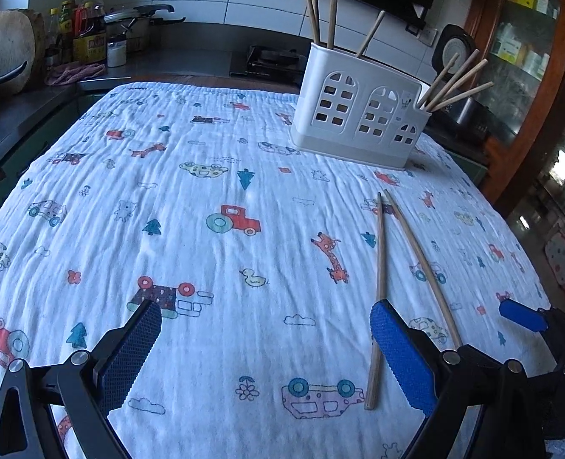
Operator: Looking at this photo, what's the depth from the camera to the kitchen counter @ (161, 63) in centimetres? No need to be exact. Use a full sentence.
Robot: The camera is separated from the kitchen counter @ (161, 63) by 62 cm.
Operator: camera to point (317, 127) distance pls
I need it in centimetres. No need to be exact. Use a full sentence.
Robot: The camera sees point (317, 127) at a depth of 32 cm.
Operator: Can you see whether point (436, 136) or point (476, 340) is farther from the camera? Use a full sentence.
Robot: Between point (436, 136) and point (476, 340), the more distant from the lens is point (436, 136).
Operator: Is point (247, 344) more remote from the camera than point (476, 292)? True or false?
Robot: False
